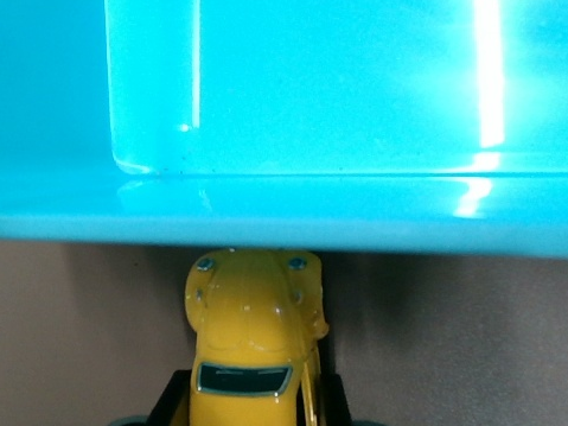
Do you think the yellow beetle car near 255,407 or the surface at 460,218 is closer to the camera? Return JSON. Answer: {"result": "surface at 460,218"}
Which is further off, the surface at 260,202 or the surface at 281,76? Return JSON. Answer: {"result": "surface at 281,76"}
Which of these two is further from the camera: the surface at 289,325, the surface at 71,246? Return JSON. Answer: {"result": "surface at 71,246"}
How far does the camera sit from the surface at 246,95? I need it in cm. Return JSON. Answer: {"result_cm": 16.4}
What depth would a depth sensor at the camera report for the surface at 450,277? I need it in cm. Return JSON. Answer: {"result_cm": 15.1}
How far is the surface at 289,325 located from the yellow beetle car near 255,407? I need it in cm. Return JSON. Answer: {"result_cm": 2.6}
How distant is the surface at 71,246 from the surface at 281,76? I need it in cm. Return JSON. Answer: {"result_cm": 10.9}
